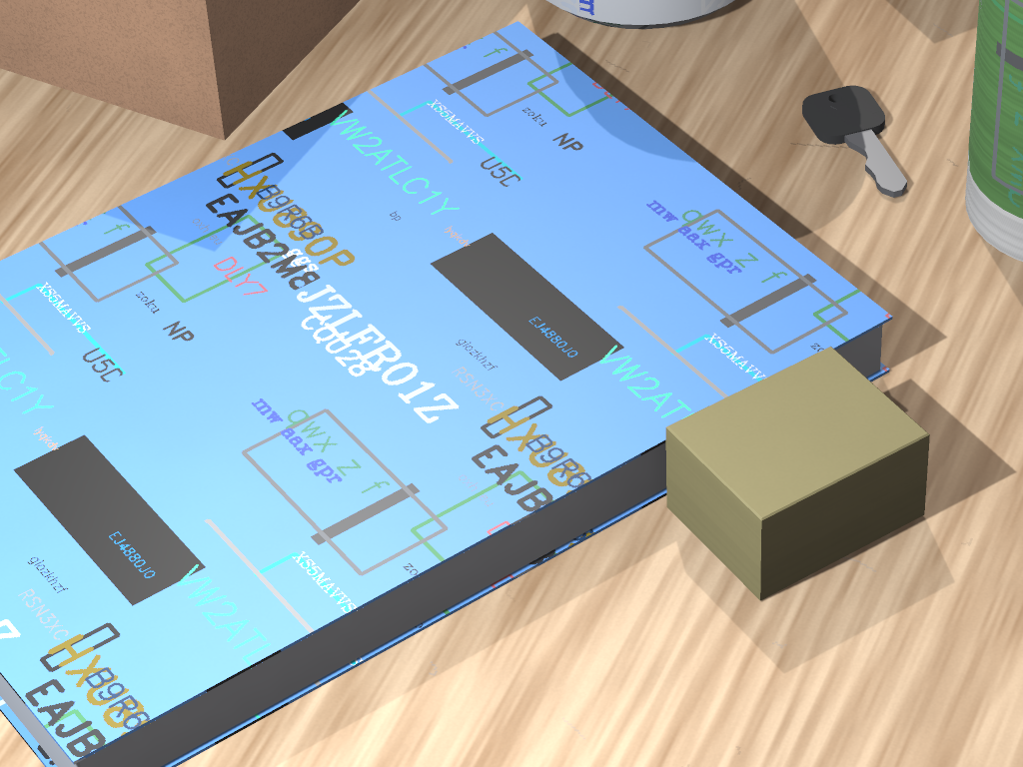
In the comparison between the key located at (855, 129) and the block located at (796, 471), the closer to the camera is the block.
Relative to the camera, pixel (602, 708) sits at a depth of 28.8 in.
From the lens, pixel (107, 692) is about 28.1 in away.
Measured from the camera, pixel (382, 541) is 29.4 in away.
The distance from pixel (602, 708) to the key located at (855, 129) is 9.0 in.
